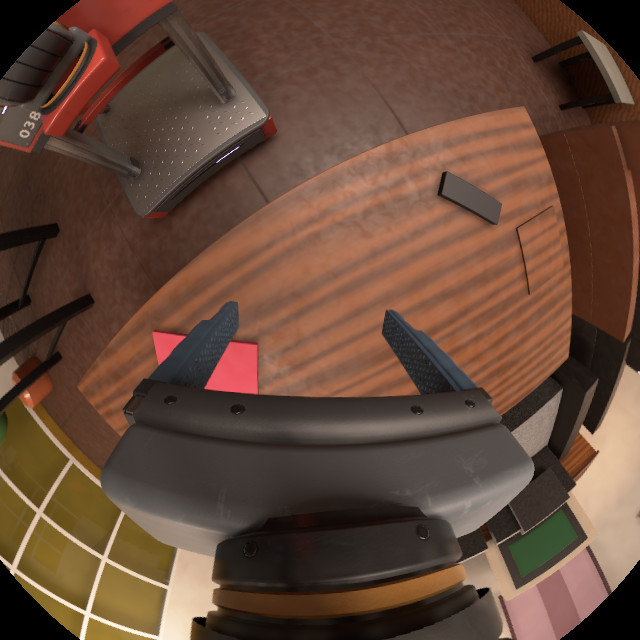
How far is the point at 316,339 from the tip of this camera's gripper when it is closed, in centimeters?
25.6

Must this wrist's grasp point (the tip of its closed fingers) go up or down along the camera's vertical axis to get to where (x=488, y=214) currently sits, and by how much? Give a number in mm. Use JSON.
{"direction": "up", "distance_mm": 206}

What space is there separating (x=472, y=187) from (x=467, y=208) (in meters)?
0.04

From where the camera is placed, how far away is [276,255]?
399 millimetres

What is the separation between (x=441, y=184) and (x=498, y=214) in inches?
5.71

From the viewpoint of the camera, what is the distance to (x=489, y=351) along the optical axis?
0.50 meters

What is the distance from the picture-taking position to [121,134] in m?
0.45

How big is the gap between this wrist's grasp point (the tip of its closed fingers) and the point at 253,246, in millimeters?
246

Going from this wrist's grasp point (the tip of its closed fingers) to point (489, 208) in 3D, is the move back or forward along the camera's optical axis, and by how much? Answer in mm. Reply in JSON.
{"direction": "forward", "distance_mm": 149}

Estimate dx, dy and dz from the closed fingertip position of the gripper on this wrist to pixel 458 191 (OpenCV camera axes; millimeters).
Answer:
(260, -233, 138)

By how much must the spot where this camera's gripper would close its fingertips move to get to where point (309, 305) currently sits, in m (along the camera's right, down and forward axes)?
(-0.012, -0.025, 0.227)

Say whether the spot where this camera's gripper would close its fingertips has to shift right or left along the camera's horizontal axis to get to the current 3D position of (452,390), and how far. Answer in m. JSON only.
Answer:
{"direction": "right", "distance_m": 0.072}

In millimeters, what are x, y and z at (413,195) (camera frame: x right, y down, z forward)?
(166, -221, 367)

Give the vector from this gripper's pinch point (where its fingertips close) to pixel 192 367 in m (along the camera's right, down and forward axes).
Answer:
(-0.057, 0.025, -0.101)

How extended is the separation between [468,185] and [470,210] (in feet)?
0.16

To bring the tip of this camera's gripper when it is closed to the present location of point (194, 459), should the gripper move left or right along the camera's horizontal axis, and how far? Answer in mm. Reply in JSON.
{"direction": "left", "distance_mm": 24}

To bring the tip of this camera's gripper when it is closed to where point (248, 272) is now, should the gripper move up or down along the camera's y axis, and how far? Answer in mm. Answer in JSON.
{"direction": "up", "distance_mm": 82}

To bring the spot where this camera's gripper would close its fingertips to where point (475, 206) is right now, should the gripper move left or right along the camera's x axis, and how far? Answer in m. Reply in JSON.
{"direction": "right", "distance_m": 0.303}

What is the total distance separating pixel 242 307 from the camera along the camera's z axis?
16.94 inches

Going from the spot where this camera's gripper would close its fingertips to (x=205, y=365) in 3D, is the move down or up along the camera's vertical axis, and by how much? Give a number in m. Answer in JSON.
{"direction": "down", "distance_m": 0.028}
